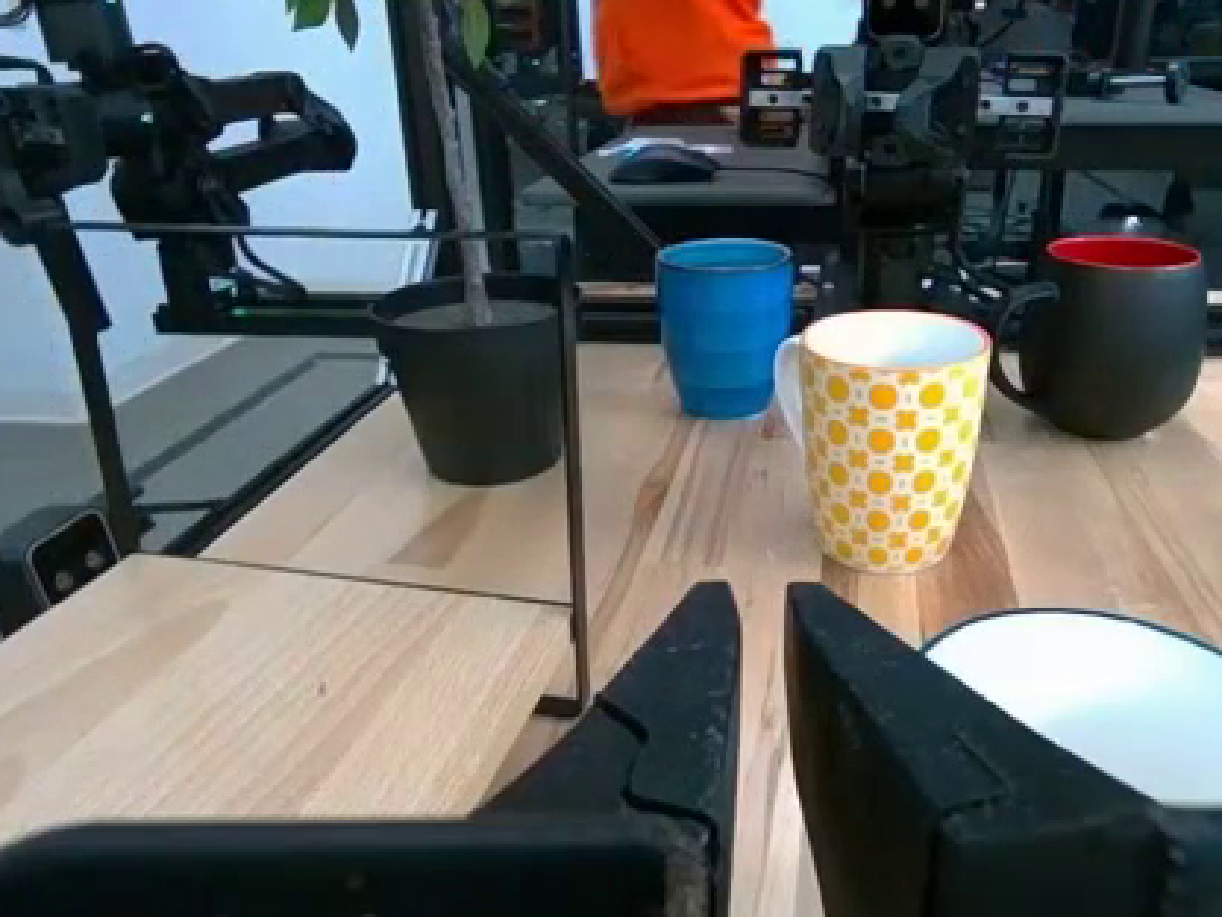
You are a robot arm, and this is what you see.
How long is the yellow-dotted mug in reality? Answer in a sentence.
Measured along its longest side, the yellow-dotted mug is about 124 millimetres.
